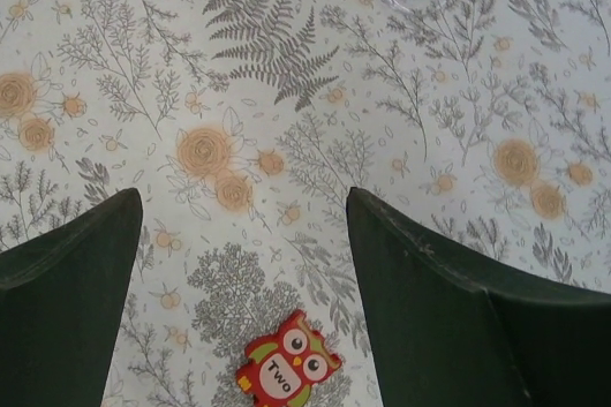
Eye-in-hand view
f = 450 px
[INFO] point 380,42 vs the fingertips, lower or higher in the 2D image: higher
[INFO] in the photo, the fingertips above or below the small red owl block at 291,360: above
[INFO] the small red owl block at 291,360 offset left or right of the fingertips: 3.3 centimeters right
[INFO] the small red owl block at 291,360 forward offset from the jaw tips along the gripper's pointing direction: 0.8 centimeters
